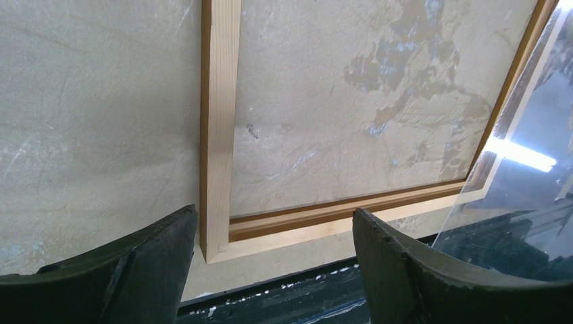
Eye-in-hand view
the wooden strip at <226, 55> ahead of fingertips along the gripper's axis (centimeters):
6
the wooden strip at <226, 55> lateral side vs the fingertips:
left
